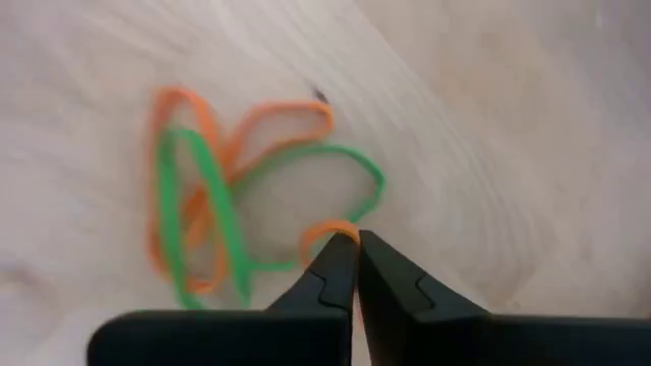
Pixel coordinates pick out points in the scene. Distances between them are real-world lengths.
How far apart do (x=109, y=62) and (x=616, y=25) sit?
0.676 ft

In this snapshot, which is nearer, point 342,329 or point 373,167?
point 342,329

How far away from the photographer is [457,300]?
0.063m

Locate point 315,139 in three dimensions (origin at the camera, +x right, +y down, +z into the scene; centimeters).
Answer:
(-0.5, -1.8, 13.0)

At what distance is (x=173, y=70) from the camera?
12.1 cm

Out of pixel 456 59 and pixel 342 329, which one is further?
pixel 456 59

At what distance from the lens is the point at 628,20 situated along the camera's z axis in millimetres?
141

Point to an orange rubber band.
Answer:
[327, 228]

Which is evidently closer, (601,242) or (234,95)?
(234,95)

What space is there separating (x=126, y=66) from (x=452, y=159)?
13.1cm

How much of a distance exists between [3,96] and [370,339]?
0.147m

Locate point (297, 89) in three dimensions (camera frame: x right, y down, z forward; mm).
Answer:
(-12, -37, 127)

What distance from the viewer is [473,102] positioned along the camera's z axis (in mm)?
137

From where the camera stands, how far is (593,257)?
152mm

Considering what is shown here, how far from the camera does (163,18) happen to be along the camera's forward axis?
0.119 metres

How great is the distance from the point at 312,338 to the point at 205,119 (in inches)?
4.22

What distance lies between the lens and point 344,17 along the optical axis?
0.127 m

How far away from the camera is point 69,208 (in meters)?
0.122
